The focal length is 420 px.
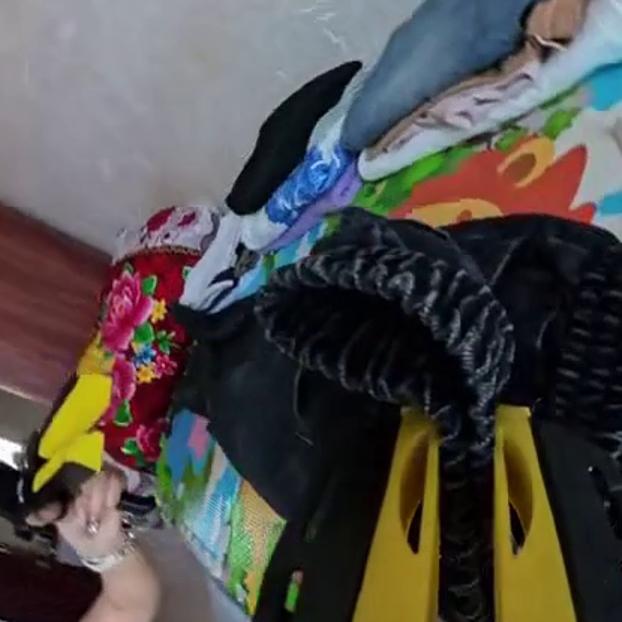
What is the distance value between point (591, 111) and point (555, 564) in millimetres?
563

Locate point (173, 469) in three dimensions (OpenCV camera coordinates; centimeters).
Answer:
(-47.0, 47.5, 131.2)

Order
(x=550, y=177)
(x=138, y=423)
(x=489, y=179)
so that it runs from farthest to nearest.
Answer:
(x=138, y=423) → (x=489, y=179) → (x=550, y=177)

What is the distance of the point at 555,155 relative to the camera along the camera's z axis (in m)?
0.443

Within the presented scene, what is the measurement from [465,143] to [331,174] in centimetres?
31.2

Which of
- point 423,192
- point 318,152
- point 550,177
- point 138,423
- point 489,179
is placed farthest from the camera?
point 138,423

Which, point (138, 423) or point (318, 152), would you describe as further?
point (138, 423)

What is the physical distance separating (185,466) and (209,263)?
73.3cm

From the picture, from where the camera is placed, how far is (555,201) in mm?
402

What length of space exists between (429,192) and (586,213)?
336mm

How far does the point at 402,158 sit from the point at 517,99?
0.270 metres

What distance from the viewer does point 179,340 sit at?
168.6 cm

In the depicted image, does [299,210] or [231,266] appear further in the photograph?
[231,266]

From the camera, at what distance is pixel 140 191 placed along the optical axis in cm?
200.7

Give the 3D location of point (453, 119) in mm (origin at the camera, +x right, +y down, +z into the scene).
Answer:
(194, -304, 607)

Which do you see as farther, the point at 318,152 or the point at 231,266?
the point at 231,266

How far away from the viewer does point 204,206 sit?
6.413 feet

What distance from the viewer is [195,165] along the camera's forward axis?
1.755m

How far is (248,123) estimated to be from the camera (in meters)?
1.482

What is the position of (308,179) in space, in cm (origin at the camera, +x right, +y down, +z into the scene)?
(-1.7, -27.3, 89.4)

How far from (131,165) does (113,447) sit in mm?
1155

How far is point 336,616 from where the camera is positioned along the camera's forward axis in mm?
58

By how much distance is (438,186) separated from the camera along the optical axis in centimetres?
65.5
